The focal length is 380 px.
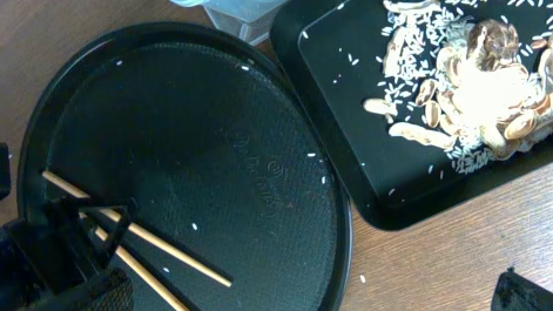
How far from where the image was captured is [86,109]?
413mm

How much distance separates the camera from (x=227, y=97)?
0.349 metres

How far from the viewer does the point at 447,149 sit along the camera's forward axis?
11.18 inches

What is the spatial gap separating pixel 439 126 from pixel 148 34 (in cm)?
26.8

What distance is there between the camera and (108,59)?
387 mm

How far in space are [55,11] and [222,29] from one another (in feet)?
0.682

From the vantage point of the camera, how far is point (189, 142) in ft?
1.209

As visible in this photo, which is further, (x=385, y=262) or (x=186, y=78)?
(x=186, y=78)

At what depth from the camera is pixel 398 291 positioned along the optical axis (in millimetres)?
312

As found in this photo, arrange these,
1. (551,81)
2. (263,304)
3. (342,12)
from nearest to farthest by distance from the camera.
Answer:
(551,81) < (342,12) < (263,304)

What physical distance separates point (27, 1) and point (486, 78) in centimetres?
47.0

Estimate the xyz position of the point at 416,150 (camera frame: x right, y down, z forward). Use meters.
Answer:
(0.111, -0.004, 0.293)

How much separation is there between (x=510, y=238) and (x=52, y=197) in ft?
1.495

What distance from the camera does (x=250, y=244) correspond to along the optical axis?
355 mm

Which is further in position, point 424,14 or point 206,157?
point 206,157

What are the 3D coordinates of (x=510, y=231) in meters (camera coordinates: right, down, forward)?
(0.178, 0.058, 0.275)

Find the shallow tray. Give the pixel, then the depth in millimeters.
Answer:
(342, 163), 301 millimeters

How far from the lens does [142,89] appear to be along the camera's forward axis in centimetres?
38.4
